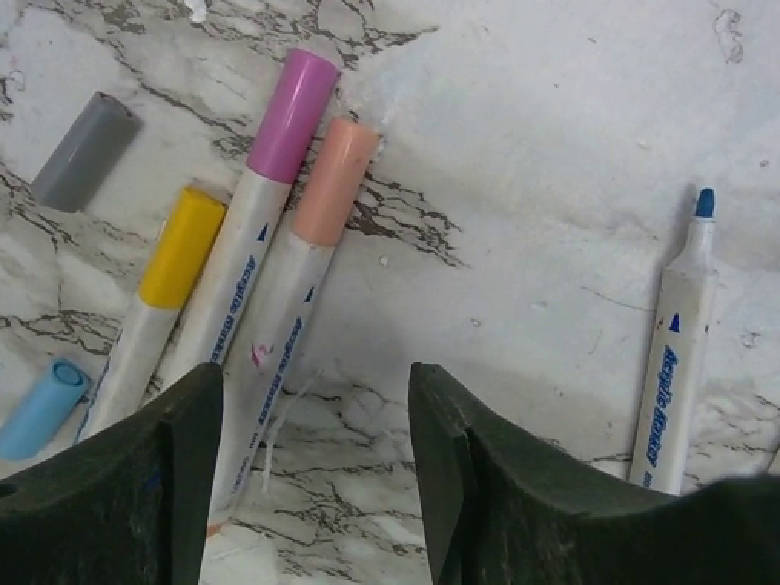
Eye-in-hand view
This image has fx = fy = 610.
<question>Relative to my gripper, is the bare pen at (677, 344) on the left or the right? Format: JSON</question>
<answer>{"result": "right"}</answer>
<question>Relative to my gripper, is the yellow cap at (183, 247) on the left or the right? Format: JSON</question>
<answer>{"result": "left"}</answer>
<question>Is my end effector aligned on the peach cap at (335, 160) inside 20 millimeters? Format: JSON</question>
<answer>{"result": false}</answer>
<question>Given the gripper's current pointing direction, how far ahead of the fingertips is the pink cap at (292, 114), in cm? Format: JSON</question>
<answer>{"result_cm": 4.3}</answer>
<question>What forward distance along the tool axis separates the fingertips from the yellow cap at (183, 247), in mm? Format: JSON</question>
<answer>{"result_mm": 28}</answer>
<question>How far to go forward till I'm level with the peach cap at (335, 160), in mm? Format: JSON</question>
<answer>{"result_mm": 36}</answer>
